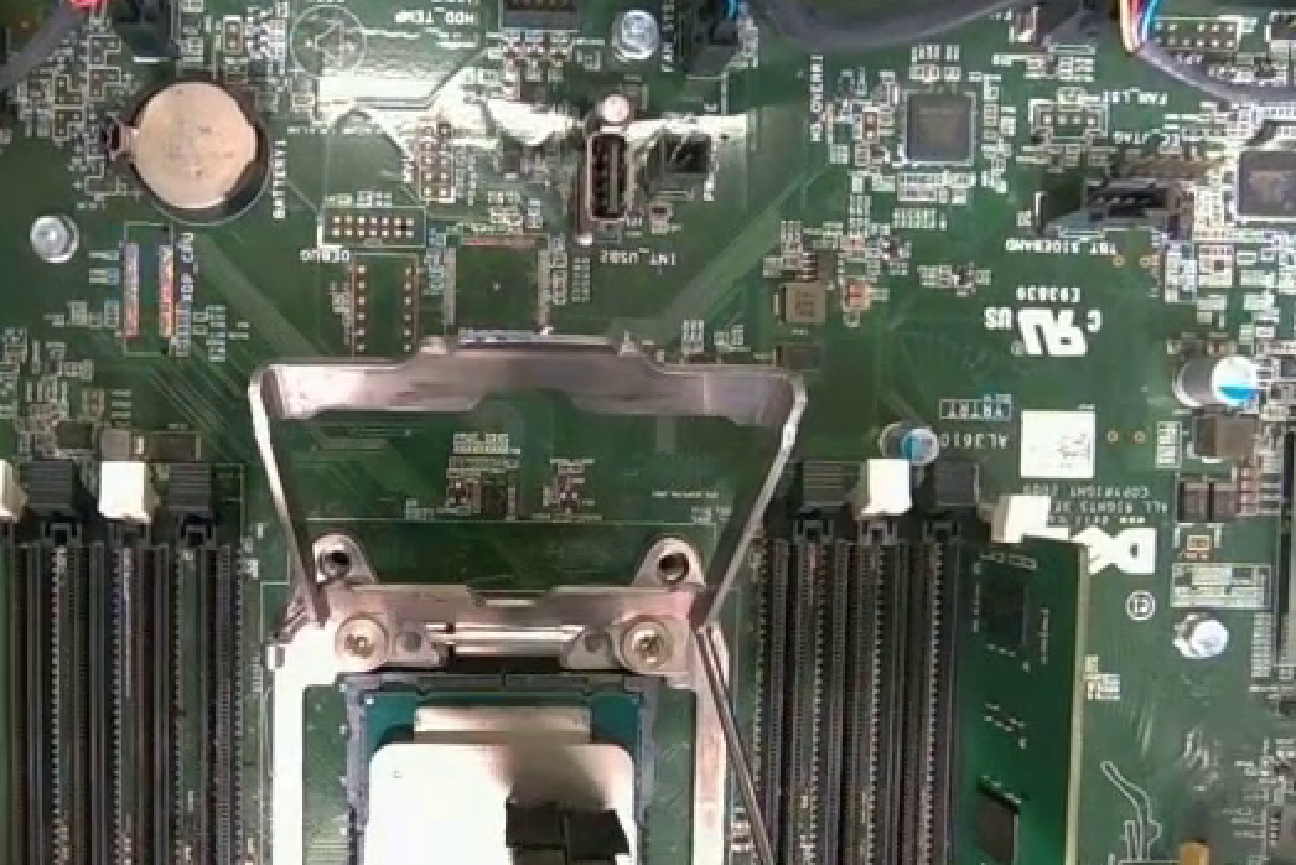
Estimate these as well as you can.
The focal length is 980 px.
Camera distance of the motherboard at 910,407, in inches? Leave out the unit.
6.6

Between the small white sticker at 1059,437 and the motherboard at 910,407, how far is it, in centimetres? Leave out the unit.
2.7

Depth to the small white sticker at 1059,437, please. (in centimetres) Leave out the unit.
16.8

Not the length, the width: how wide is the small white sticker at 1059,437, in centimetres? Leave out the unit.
1.3

